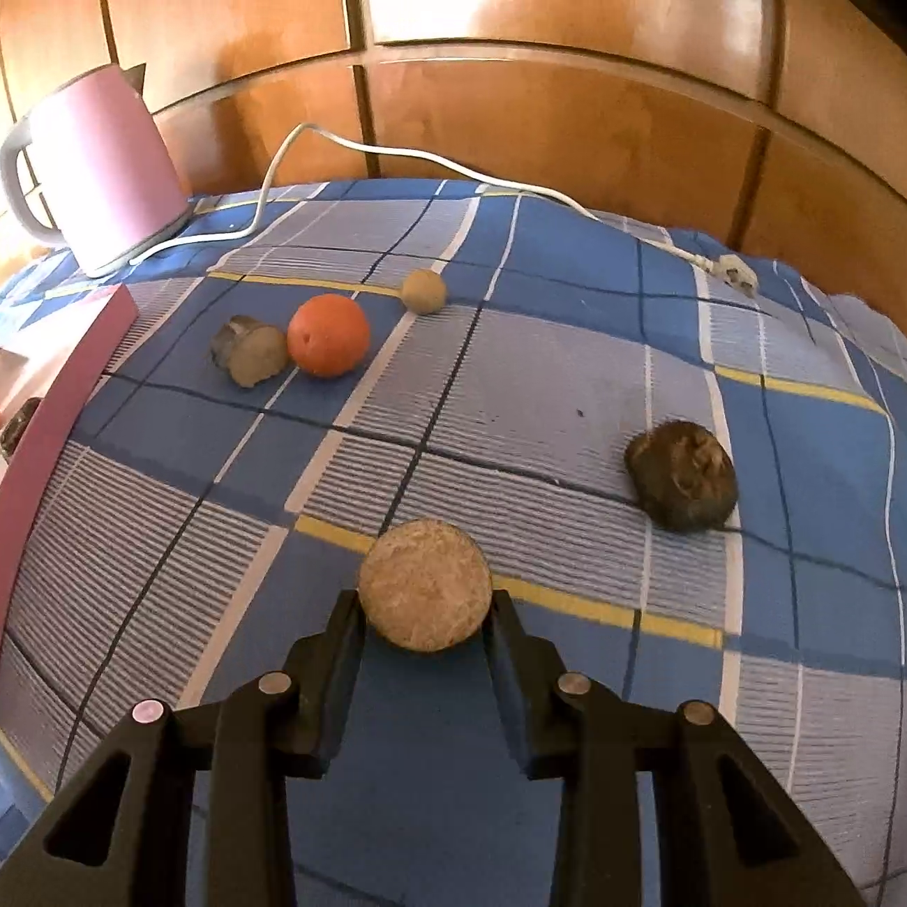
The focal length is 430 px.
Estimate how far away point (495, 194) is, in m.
0.29
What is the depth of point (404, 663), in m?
0.12
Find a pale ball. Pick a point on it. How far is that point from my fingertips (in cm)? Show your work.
Where the fingertips would meet: pixel (426, 605), depth: about 12.9 cm
Pale ball: pixel (425, 587), depth: about 11.6 cm
Forward = object depth - fingertip depth = 11.6 - 12.9 = -1.3 cm
Right of the fingertips: about 0.0 cm
Down from the fingertips: about -0.9 cm
Total distance = sqrt(forward^2 + right^2 + down^2) = sqrt((-1.3)^2 + 0.0^2 + (-0.9)^2) = 1.6 cm
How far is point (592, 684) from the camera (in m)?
0.08
